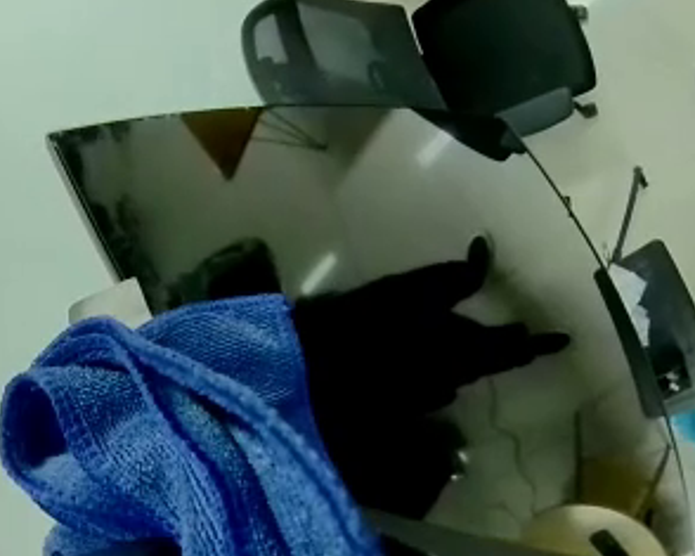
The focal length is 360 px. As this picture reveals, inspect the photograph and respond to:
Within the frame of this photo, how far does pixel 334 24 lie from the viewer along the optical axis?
0.949 metres

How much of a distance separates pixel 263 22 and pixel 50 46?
50.1 cm

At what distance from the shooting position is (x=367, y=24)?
1029 mm

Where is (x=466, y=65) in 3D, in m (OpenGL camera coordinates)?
(0.404, 0.685, -1.121)

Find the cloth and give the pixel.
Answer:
(202, 479)

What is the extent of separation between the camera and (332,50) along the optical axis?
929 mm

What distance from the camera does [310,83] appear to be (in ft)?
2.868

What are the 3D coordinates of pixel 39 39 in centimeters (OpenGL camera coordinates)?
(-66.6, 61.0, -58.2)

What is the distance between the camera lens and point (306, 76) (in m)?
0.867

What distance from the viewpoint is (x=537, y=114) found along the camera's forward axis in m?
0.914

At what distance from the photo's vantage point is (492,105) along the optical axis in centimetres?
108.0

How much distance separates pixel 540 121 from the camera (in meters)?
0.916
